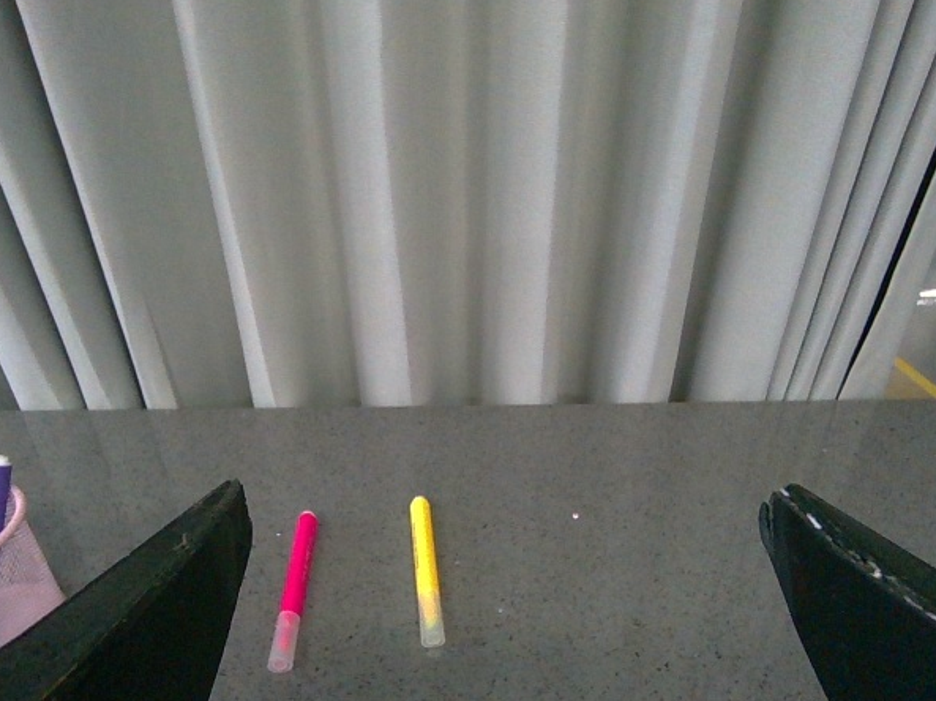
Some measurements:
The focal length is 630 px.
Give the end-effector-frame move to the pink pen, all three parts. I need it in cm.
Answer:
Left by 11.4 cm, down by 28.6 cm and forward by 22.4 cm
